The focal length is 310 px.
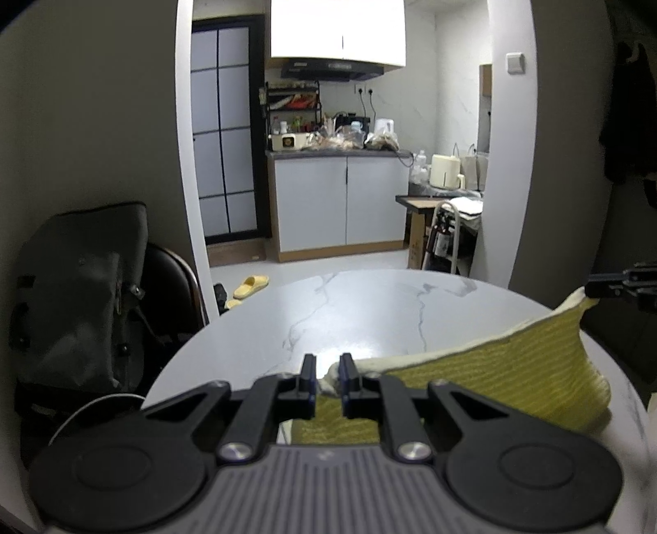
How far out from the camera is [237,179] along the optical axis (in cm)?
227.2

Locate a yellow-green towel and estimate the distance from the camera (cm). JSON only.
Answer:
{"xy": [493, 378], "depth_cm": 18.7}

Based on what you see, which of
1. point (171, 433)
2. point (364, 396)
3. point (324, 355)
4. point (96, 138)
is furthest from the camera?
point (96, 138)

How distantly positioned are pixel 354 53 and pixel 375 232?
1360 mm

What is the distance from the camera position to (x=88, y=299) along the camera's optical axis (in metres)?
0.451

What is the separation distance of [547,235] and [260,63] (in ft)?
7.357

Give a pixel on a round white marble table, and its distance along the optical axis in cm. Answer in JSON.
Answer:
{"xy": [370, 312], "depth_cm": 39.6}

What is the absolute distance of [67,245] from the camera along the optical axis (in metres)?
0.462

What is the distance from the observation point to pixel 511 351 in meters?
0.196

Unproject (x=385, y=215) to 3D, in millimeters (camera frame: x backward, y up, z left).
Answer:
(-2185, 559, -447)

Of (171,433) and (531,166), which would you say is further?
(531,166)

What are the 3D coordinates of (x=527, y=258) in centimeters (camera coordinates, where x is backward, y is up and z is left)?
(-107.7, 13.4, -85.5)

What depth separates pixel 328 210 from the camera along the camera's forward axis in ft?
6.748

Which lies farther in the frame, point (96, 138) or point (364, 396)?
point (96, 138)

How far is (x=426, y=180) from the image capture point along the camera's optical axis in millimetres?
2186

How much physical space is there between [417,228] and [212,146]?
65.73 inches

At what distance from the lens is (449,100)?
213.7cm

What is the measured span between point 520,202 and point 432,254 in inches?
21.76

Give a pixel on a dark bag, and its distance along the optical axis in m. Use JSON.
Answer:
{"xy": [78, 296], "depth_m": 0.442}

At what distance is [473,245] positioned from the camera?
4.500 feet
